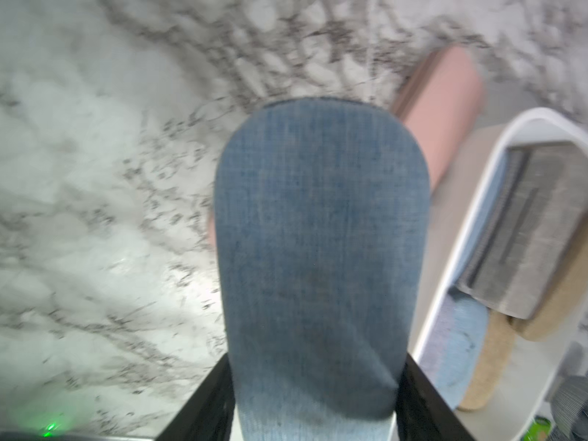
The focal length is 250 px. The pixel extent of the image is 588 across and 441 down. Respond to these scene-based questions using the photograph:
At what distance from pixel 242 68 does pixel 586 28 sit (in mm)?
396

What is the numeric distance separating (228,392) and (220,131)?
0.573 ft

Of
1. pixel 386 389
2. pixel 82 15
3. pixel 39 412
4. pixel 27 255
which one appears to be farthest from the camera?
pixel 39 412

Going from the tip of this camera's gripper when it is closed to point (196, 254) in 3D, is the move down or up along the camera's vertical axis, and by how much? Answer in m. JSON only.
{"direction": "up", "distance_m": 0.024}

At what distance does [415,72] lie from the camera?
22.6cm

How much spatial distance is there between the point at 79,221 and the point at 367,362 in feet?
0.71

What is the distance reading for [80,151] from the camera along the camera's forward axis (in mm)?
180

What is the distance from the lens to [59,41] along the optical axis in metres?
0.16

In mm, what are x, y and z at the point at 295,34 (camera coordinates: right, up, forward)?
(2, 137, 197)

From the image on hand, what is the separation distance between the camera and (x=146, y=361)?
22.5 cm

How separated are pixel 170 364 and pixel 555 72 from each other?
507mm

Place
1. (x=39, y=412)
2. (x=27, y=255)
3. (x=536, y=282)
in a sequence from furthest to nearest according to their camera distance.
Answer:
(x=536, y=282)
(x=39, y=412)
(x=27, y=255)

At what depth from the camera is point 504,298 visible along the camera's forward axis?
226 millimetres

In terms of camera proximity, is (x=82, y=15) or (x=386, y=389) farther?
(x=82, y=15)

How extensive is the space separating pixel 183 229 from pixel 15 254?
0.11 meters

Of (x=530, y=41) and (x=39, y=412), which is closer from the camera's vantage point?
(x=39, y=412)

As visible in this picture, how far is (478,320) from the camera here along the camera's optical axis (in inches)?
10.90

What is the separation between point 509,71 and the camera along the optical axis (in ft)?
0.84

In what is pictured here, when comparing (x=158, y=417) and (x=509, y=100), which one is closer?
(x=158, y=417)

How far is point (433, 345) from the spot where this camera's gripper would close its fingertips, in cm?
23.4

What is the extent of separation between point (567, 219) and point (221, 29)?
1.122 feet

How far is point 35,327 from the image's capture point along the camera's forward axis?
19.7cm

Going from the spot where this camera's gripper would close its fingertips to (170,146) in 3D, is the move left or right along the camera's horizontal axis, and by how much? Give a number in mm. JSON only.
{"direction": "left", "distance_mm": 98}

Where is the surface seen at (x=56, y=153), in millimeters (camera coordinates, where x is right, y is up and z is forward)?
(-160, 42, 177)

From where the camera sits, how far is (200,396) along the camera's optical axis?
0.06m

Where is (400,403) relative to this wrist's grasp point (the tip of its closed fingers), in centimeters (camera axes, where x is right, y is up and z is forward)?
(2.6, 0.1, -2.4)

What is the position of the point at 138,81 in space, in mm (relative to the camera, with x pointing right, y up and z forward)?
(-107, 90, 179)
